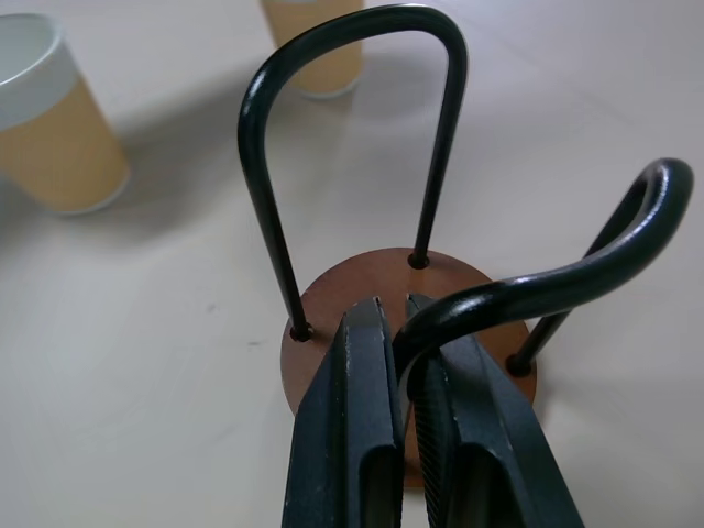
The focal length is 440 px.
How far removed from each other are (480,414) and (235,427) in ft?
0.45

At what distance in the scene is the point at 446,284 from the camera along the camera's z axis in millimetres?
174

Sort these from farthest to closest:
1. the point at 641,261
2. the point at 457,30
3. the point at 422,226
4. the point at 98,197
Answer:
the point at 98,197 > the point at 422,226 > the point at 457,30 > the point at 641,261

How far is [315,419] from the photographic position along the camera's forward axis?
65 mm

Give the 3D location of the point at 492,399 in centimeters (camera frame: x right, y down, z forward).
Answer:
(2.2, 2.1, 6.5)

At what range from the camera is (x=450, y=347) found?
0.07 meters

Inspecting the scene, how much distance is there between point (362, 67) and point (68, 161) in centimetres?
19.7

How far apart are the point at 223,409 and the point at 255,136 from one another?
0.13 meters

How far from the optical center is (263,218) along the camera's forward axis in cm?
10.3

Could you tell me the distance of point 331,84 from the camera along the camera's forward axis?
289 mm

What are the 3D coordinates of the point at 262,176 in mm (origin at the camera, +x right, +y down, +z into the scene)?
(-18, -19, 94)

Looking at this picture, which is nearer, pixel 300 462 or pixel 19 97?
pixel 300 462

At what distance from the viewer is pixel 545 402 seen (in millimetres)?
166

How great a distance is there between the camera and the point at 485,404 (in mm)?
65

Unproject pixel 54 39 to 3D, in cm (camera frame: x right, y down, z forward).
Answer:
(-14.5, -11.2, 21.2)

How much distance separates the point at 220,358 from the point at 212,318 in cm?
2.2

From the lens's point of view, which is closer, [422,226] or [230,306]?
[422,226]

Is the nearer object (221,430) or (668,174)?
(668,174)

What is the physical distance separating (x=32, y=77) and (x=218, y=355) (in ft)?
0.49

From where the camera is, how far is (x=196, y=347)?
197 mm

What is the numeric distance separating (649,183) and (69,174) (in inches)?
10.07

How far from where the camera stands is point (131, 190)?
0.854 feet

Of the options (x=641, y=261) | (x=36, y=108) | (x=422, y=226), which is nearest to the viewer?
(x=641, y=261)
